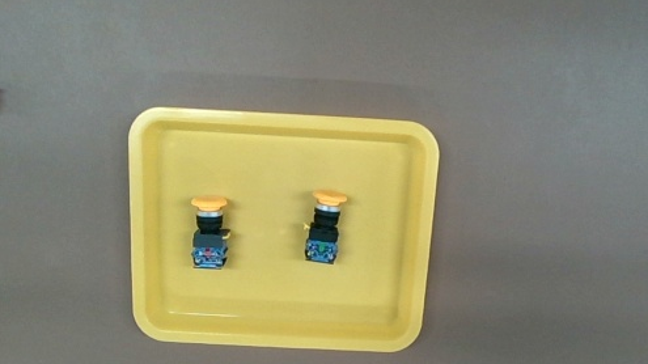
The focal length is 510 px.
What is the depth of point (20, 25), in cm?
54.0
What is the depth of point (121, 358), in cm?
62.2
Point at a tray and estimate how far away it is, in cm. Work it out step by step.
Pixel: (270, 297)
Opposite edges: (131, 223), (429, 237)
Apparent size = √((429 - 131)² + (237 - 223)²) = 298 px
Actual size ≈ 33.5 cm
Depth = focal length · actual size / apparent size = 510 · 33.5 / 298 = 57.3 cm
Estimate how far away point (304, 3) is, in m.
0.539
